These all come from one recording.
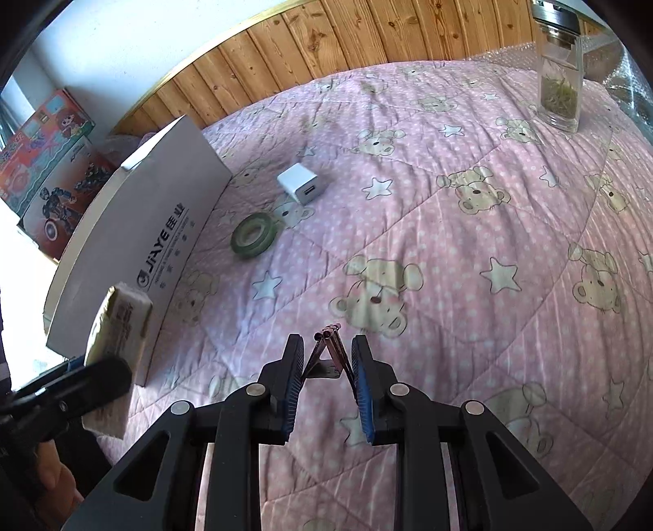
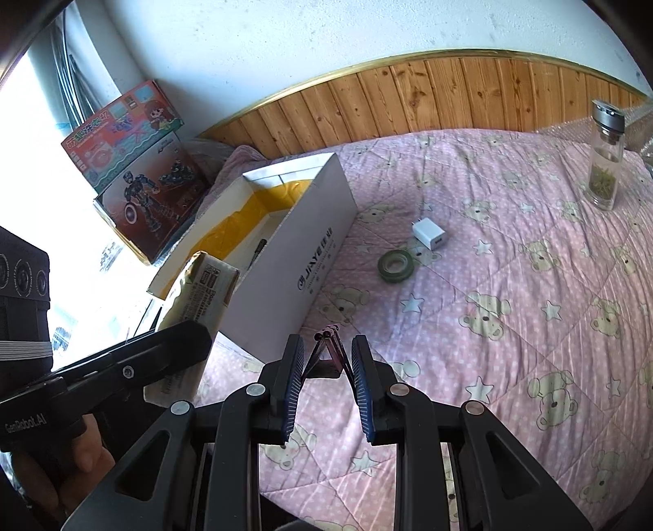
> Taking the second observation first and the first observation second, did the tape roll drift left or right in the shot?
left
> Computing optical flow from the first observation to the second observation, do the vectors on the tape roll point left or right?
right
